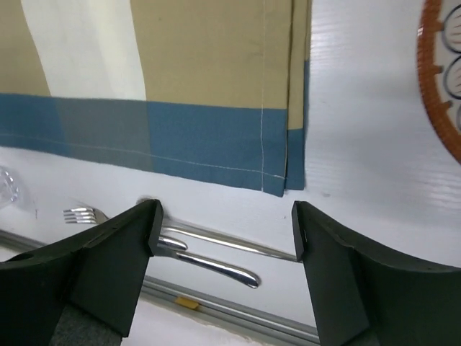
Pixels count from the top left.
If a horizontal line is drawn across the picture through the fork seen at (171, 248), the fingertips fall above it.
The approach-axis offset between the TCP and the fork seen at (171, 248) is 7.1 centimetres.
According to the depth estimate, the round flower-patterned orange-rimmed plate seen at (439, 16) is 15.6 centimetres from the camera.
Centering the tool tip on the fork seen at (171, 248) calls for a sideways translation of 7.6 centimetres left.
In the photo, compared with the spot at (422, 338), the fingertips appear higher.
